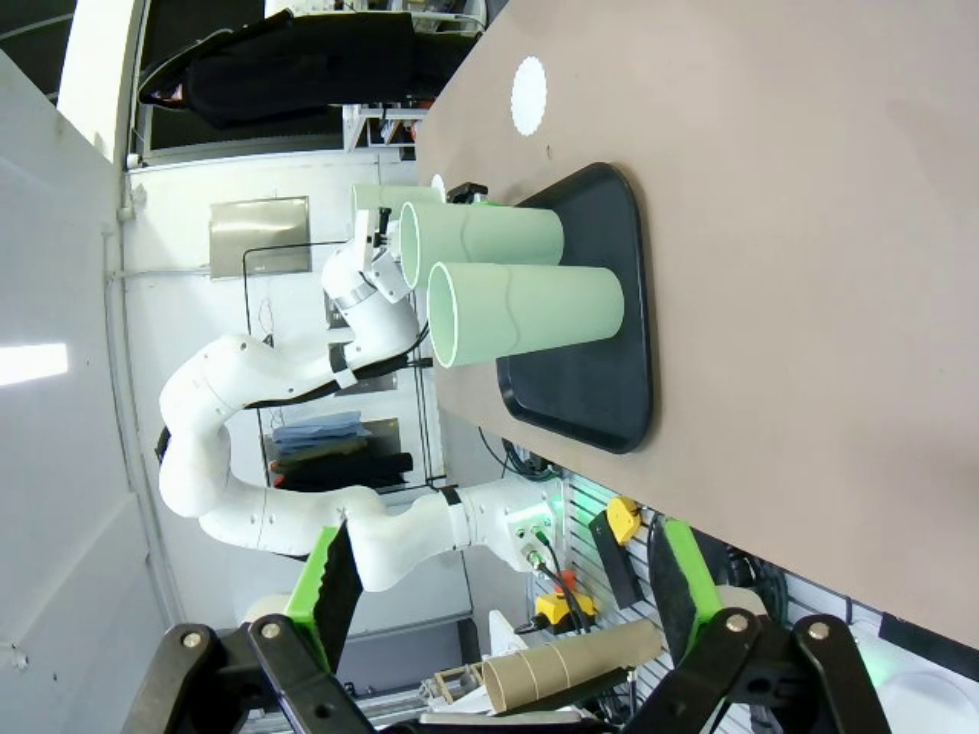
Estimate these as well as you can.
breadth of the mint-green cup seen at (491, 312)	2.8 inches
the cardboard tube seen at (536, 673) camera depth	25.6 inches
real length of the mint-green cup seen at (491, 312)	6.8 inches
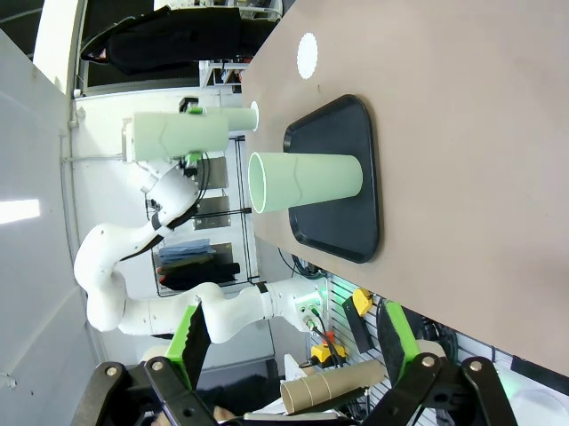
the mint-green cup seen at (285, 181) camera depth	16.8 inches
